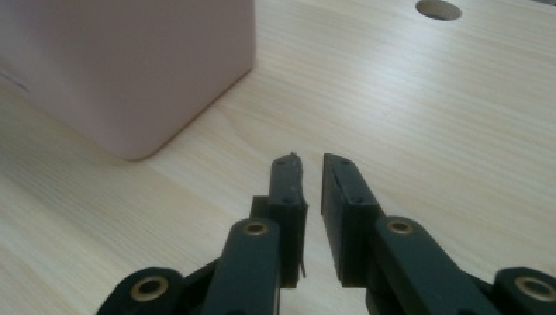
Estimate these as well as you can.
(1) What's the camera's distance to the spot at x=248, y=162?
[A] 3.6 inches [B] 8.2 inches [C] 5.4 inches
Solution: [B] 8.2 inches
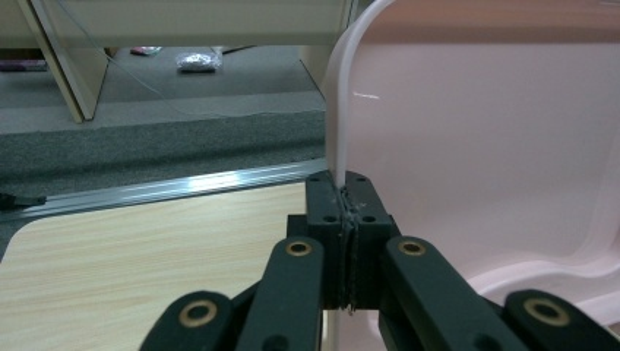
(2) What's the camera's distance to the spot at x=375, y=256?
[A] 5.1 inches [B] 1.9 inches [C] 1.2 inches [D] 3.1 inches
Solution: [D] 3.1 inches
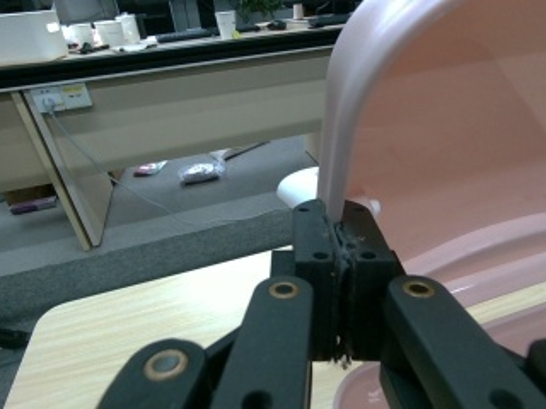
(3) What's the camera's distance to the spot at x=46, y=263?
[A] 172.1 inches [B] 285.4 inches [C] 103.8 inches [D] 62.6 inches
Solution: [D] 62.6 inches
